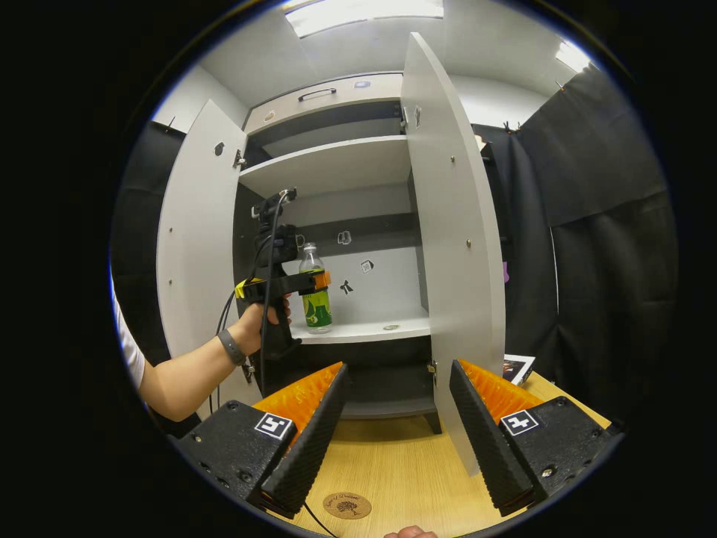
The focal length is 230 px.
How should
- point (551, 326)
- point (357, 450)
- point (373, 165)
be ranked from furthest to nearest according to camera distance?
1. point (551, 326)
2. point (373, 165)
3. point (357, 450)

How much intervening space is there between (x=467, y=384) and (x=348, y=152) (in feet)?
1.85

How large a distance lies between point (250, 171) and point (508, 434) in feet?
2.27

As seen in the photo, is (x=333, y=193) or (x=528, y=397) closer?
(x=528, y=397)

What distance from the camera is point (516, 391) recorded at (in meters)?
0.08

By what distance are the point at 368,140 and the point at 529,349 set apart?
1248 millimetres

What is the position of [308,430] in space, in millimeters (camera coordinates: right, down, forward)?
(-26, 77, 70)

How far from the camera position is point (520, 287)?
854 millimetres

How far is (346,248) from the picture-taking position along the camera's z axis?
0.75 m

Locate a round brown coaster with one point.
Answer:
(346, 506)

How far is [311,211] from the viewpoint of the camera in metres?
0.77

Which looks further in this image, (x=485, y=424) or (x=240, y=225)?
(x=240, y=225)

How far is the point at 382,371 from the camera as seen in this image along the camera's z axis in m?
0.61

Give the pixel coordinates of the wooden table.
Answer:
(399, 463)

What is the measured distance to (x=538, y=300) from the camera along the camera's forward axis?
0.83 m

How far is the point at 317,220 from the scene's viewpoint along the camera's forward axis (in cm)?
76.6

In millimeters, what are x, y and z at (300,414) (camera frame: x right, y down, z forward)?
(-32, 76, 83)

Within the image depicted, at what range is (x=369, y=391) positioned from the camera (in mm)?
512

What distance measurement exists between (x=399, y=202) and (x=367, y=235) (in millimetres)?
162
